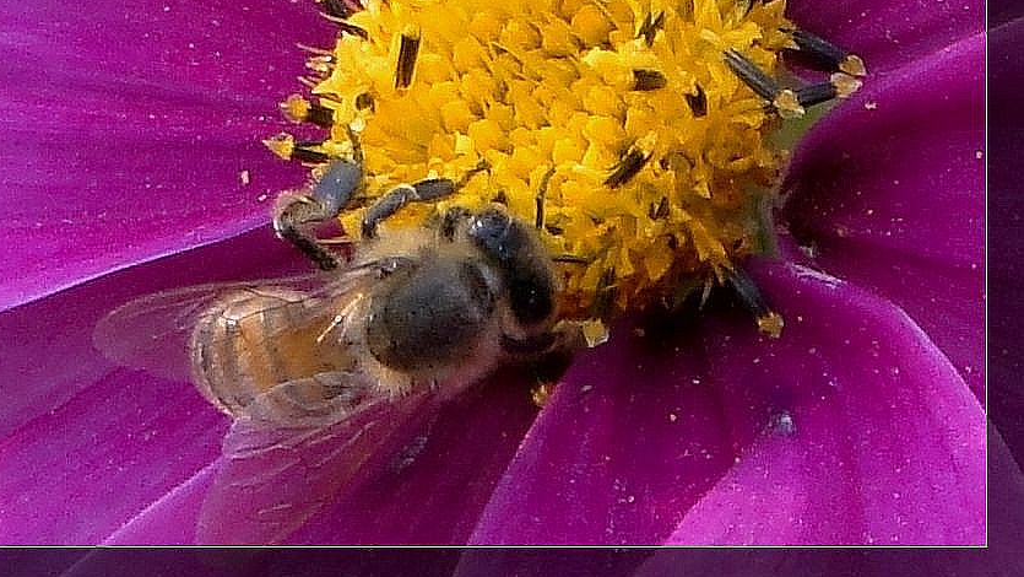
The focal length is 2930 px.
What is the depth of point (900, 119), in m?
0.089
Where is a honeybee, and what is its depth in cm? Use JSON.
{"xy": [342, 345], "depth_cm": 8.9}
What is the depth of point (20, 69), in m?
0.103
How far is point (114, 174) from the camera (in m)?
0.103
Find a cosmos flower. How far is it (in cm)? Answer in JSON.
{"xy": [200, 16], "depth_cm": 10.5}
